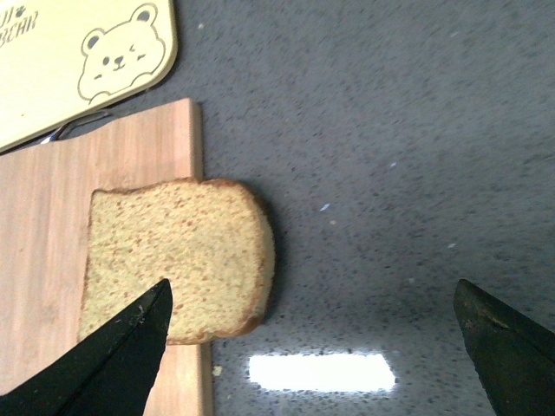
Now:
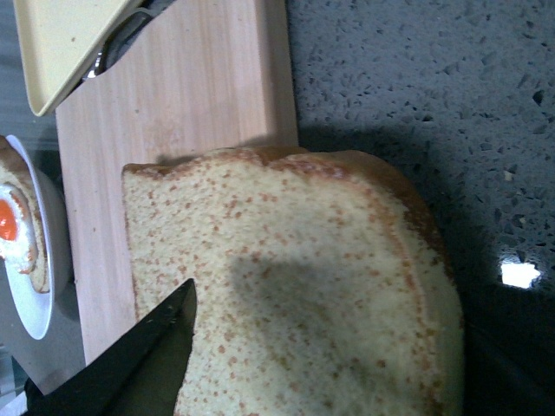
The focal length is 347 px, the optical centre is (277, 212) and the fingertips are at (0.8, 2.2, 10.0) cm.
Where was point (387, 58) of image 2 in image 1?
[253, 150]
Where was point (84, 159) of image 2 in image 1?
[23, 197]
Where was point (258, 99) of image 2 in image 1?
[188, 162]
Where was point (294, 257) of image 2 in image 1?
[210, 219]
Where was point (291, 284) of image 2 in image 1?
[208, 230]
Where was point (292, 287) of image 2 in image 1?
[208, 232]
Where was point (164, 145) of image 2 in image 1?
[118, 183]
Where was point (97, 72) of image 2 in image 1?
[53, 140]
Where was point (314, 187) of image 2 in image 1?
[221, 190]
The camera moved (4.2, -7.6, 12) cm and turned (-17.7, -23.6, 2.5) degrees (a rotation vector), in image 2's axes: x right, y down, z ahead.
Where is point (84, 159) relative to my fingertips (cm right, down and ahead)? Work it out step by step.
Same point in image 1: (23, 197)
Lens distortion: small
Corrected for the turn = (23, 197) rotated by (17.7, 23.6, -2.5) degrees = (190, 103)
Parallax in x = 190 - 84 = 106 px
Pixels from centre = 190 - 277 = -87 px
Depth = (focal length * move right - pixels from centre * move ahead) / parallax = (347 * 4.2 - (-87) * 12) / 106 = (1457.4 - (-1044)) / 106 = 2501.4 / 106 = 23.6 cm
Right of the camera: about -13.3 cm
Down from the camera: about -3.6 cm
Offset = (right, down, depth) - fingertips = (-13.3, -3.6, 23.6) - (0.8, 2.2, 10.0) = (-14.1, -5.8, 13.6) cm
Between the fingers? no
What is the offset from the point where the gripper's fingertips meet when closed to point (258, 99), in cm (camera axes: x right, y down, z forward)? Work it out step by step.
Same point in image 1: (188, 162)
Lens distortion: small
Corrected for the turn = (188, 162) rotated by (17.7, 23.6, -2.5) degrees = (328, 46)
Parallax in x = 328 - 258 = 70 px
Pixels from centre = 328 - 277 = 51 px
Depth = (focal length * move right - pixels from centre * move ahead) / parallax = (347 * 4.2 - 51 * 12) / 70 = (1457.4 - 612) / 70 = 845.4 / 70 = 12.1 cm
Right of the camera = (x - centre x) * depth / focal length = (258 - 277) * 12.1 / 347 = -0.7 cm
Down from the camera = (y - centre y) * depth / focal length = (99 - 212) * 12.1 / 347 = -3.9 cm
Offset = (right, down, depth) - fingertips = (-0.7, -3.9, 12.1) - (0.8, 2.2, 10.0) = (-1.5, -6.1, 2.1) cm
Between the fingers? no
